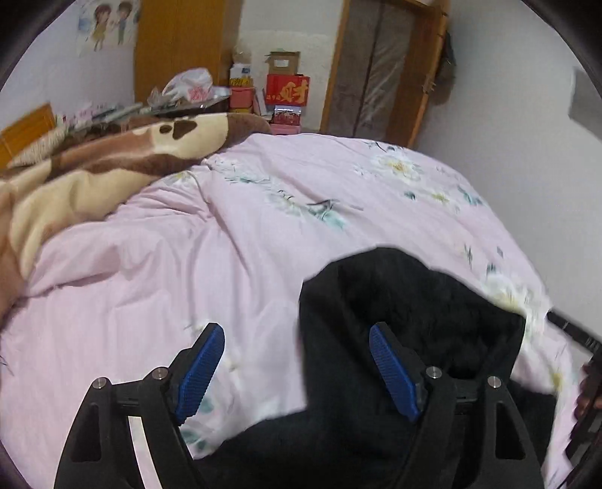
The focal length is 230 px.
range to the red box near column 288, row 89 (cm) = 166.2
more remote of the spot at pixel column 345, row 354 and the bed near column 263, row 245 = bed near column 263, row 245
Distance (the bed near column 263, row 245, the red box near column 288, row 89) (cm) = 202.5
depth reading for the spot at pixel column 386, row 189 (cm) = 54.2
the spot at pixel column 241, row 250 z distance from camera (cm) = 33.5
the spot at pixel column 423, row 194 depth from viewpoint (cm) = 56.2
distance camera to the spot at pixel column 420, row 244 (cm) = 39.8
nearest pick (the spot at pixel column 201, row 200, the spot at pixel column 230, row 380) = spot at pixel column 230, row 380
